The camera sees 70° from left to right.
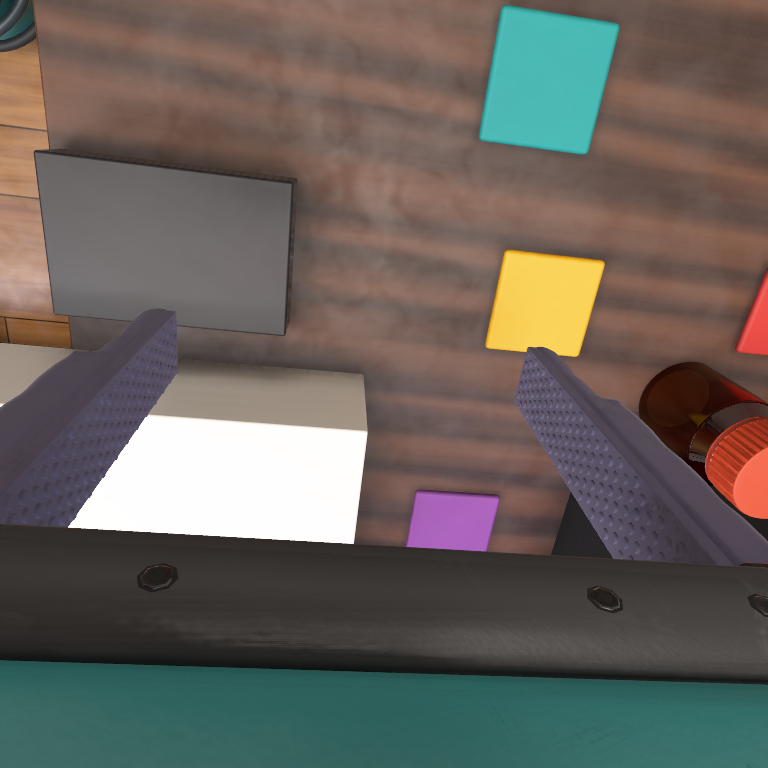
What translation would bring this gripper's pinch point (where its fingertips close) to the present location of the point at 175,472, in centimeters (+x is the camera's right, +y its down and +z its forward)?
(-14.6, 7.6, 20.8)

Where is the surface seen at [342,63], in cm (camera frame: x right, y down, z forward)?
(-3.1, -23.7, 40.8)

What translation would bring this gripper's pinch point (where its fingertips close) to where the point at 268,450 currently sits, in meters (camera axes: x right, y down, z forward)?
(-0.075, 0.059, 0.205)

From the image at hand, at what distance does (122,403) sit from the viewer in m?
0.149

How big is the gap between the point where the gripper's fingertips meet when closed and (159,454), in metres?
0.261

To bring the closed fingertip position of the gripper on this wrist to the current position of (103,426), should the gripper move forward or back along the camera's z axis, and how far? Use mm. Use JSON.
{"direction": "back", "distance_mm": 69}

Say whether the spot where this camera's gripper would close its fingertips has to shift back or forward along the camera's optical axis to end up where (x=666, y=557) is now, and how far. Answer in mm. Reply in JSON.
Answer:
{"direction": "back", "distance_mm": 90}

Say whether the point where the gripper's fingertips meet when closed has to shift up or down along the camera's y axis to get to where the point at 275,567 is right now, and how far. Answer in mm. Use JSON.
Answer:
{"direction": "down", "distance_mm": 34}

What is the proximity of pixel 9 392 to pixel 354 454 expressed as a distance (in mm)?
255

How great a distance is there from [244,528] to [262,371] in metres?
0.135

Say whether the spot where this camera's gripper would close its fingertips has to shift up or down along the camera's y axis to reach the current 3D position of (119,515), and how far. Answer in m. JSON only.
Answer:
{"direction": "down", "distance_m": 0.112}

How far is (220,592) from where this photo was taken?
6.7cm

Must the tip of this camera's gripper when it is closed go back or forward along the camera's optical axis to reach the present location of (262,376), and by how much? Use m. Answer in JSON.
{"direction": "forward", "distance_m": 0.271}

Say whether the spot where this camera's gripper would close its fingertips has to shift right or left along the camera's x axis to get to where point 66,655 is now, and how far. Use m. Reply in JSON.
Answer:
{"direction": "left", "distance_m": 0.023}

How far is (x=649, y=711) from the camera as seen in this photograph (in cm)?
5.9

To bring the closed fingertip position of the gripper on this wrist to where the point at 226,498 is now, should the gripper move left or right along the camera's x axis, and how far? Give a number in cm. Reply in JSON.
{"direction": "left", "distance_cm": 11.1}

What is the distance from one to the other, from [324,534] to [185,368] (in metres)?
0.184

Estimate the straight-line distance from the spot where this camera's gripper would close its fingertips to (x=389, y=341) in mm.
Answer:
295

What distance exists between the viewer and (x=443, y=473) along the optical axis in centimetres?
56.4

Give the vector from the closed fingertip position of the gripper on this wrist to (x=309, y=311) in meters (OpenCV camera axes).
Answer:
(-0.054, -0.054, 0.276)
